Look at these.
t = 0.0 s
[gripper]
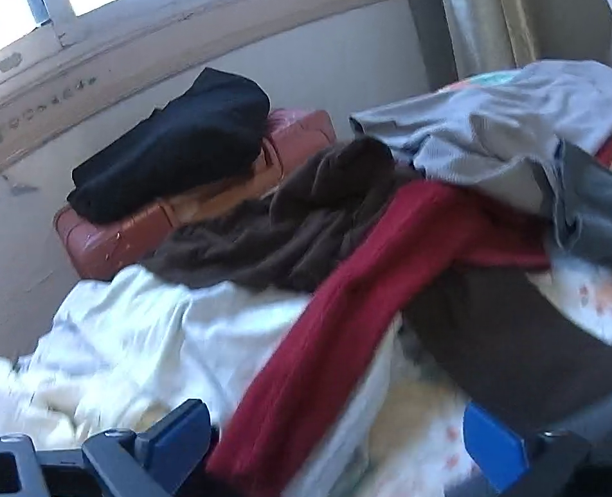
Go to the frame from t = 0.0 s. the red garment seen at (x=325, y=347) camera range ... 29.0 cm
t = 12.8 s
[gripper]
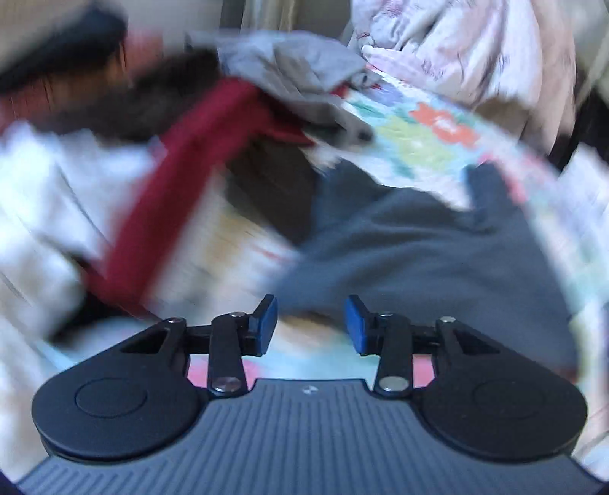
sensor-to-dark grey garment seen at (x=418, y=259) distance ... 27.6 cm
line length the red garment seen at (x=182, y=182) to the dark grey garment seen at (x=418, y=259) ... 23.3 cm
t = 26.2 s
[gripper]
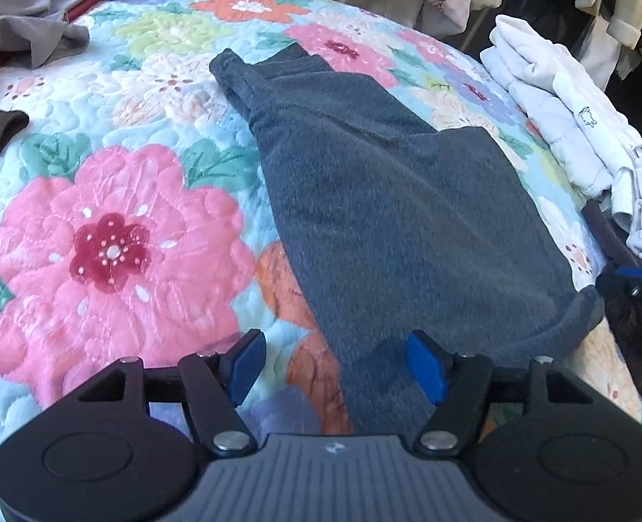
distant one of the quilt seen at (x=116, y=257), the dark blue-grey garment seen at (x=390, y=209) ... The dark blue-grey garment
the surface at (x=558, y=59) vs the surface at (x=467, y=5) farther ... The surface at (x=467, y=5)
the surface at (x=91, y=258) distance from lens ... 15.4 cm
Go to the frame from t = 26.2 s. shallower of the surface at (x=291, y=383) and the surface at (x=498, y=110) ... The surface at (x=291, y=383)
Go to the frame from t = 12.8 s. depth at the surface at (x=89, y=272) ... 16.3 cm
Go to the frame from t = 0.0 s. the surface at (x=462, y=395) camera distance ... 28.8 cm
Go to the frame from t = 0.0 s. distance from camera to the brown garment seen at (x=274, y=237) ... 41.8 cm
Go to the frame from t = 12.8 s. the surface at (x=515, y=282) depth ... 29.4 cm
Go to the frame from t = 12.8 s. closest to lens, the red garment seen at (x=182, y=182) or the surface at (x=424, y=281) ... The red garment seen at (x=182, y=182)
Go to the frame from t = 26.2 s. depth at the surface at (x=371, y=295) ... 17.1 cm
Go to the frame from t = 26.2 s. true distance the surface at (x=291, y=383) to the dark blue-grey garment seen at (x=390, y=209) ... 10.8 cm
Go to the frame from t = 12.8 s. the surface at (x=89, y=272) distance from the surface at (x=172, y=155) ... 11.5 cm
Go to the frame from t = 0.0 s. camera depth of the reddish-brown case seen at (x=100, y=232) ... 57.5 cm
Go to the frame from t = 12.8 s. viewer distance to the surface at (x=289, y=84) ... 34.8 cm
